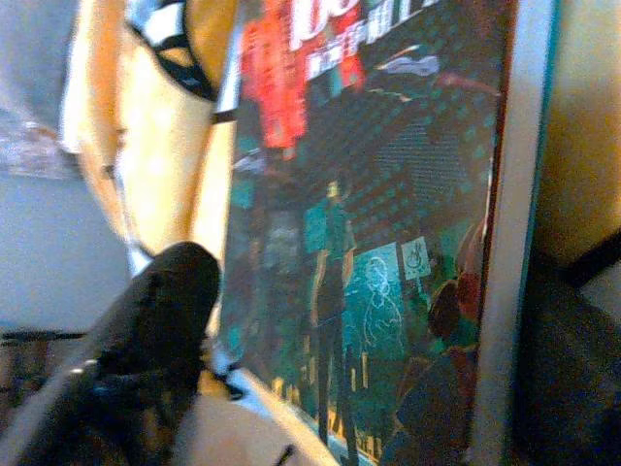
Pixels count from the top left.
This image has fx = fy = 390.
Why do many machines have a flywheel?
A flywheel stores rotational energy and helps keep a machine's speed steady.
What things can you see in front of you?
I can see an illustrated book, yellow-orange material behind it, and dark, blurry gripper fingers.
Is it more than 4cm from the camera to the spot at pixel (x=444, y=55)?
yes
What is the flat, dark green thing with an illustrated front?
It looks like a book.
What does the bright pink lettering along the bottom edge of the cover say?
The lettering is at the top edge.
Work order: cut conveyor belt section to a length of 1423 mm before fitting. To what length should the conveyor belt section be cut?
The conveyor belt section should be cut to 1423 mm.
